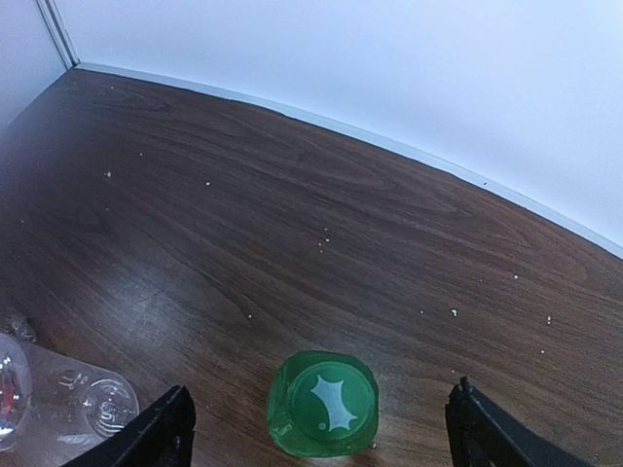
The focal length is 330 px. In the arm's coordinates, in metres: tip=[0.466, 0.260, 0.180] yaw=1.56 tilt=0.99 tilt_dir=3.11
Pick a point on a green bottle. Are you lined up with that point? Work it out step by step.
Green bottle: pixel (323, 396)
Going straight down, the gripper lands at: (321, 408)
Offset right in the image ≈ 0.001 m
Offset up in the image ≈ 0.004 m
Image right, in the arm's axes = (cos(yaw), sin(yaw)) = (cos(1.56), sin(1.56)) = (0.011, 1.000)
Image up, in the arm's axes = (-sin(yaw), cos(yaw)) = (-1.000, 0.011)
Move = offset right · image right + offset up · image up = 0.001 · (0.011, 1.000) + 0.004 · (-1.000, 0.011) = (-0.004, 0.001) m
Goal = tip + move = (0.466, 0.260) + (-0.004, 0.001) = (0.462, 0.261) m
Distance to move = √((-0.004)² + 0.001²) = 0.004 m
Lined up (within 0.02 m)? 0.004 < 0.02, so yes
